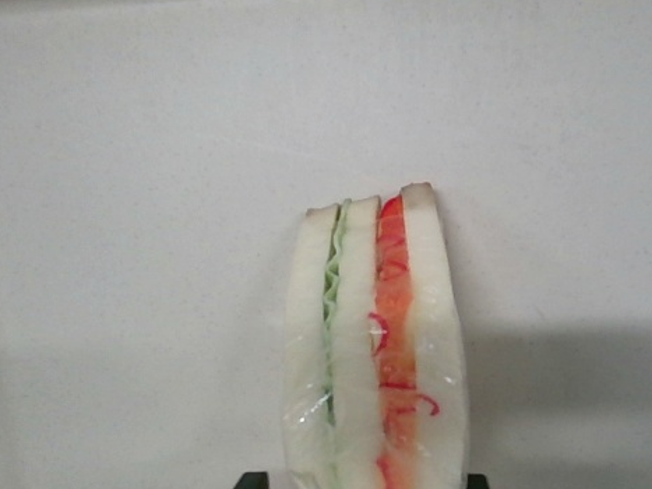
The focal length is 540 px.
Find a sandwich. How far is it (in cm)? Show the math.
Location: (373, 400)
Edges: (284, 417), (468, 417)
Apparent span = 468 - 284 = 184 px
True span ~ 4.9 cm
Distance = focal length * true span / apparent span = 540 * 4.9 / 184 = 14.4 cm
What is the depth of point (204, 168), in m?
0.20
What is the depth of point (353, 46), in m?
0.19
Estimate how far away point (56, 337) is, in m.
0.21
